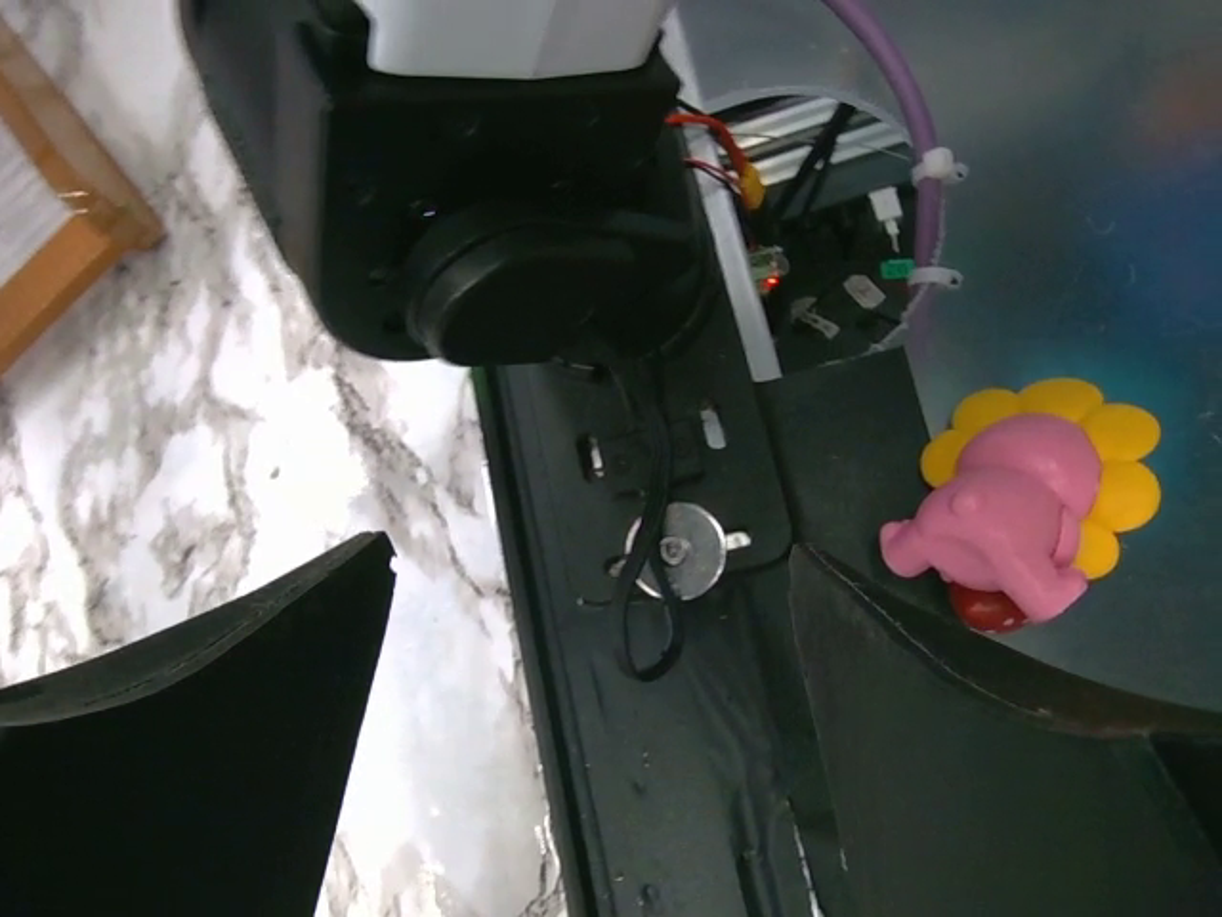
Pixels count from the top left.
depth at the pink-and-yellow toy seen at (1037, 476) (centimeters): 17.9
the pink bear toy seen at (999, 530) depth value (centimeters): 17.2
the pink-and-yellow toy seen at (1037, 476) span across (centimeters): 5.3
